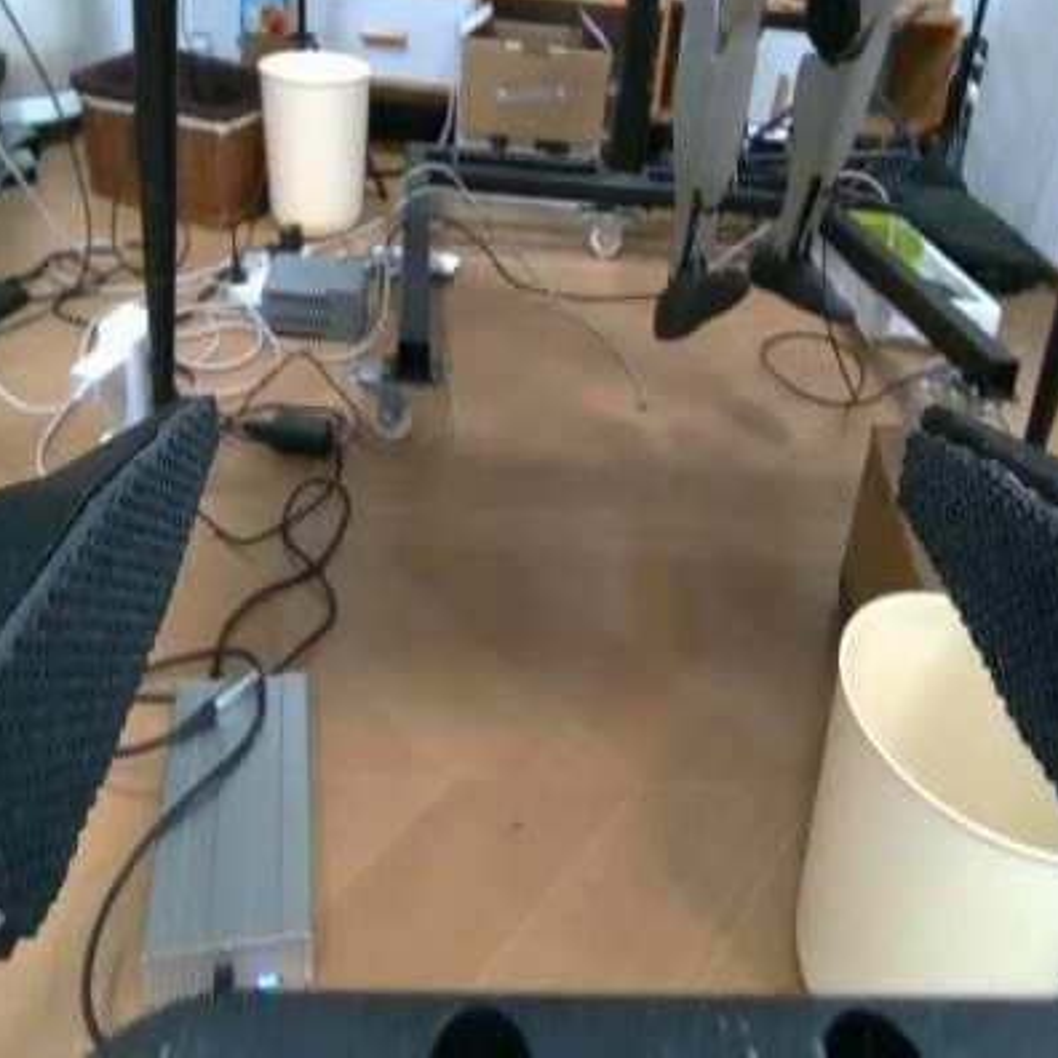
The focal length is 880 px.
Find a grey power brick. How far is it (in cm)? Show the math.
Position in the image: (236, 842)
Edge pixels: (161, 838), (313, 838)
Span in pixels = 313 - 161 = 152 px
Real span ≈ 13.5 cm
Distance from the camera = focal length · real span / span in pixels = 880 · 13.5 / 152 = 78.2 cm
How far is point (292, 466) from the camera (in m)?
1.286
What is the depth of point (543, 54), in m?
2.147
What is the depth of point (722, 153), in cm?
181.7
